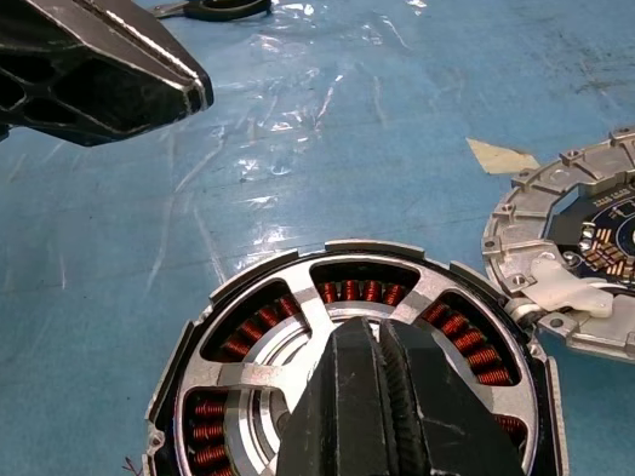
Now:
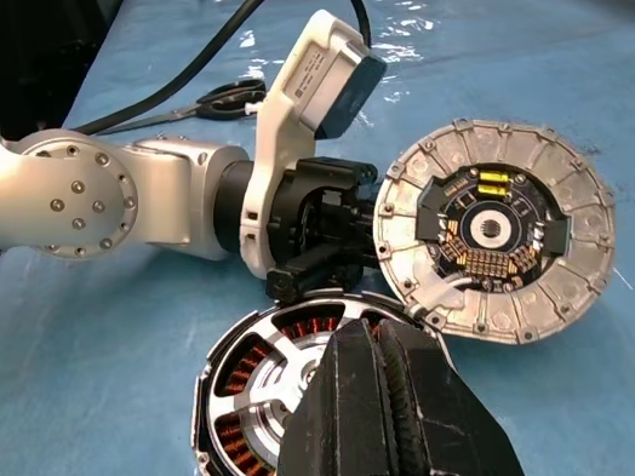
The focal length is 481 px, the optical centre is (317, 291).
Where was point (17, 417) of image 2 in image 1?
out of view
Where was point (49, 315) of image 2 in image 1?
out of view
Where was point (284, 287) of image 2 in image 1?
moved
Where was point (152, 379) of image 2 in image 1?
[100, 321]
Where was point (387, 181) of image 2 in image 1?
moved
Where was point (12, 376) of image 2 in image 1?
out of view
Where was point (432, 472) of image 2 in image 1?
on the gripper
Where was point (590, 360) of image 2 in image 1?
out of view
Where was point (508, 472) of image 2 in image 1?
on the gripper
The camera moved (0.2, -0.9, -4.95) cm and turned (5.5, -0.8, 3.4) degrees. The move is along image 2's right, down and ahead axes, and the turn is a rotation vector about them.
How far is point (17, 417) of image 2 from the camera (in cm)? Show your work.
Match in image 1: out of view, so can't triangulate
Estimated depth ~ 21.1 cm
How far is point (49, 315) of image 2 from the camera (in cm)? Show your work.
Match in image 1: out of view, so can't triangulate
Estimated depth ~ 25.6 cm
